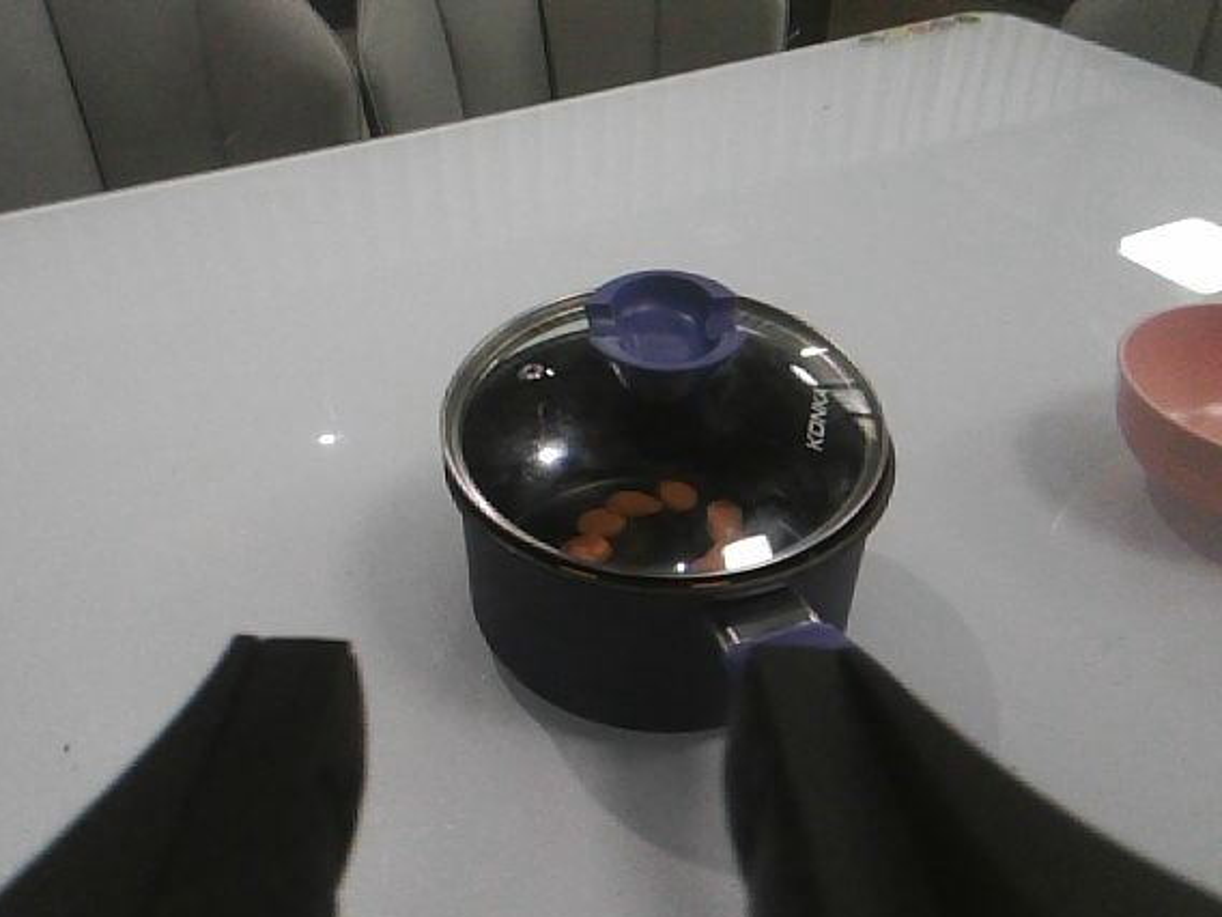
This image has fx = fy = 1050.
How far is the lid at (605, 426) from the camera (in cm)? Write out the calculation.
Physical size ≈ 16.8 cm
Edge pixels: (444, 426), (883, 426)
Size in pixels = 883 − 444 = 439 px
Distance = focal length × physical size / size in pixels = 1050 × 16.8 / 439 = 40.2 cm
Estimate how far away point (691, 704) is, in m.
0.39
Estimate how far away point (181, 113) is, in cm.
105.7
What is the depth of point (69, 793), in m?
0.40
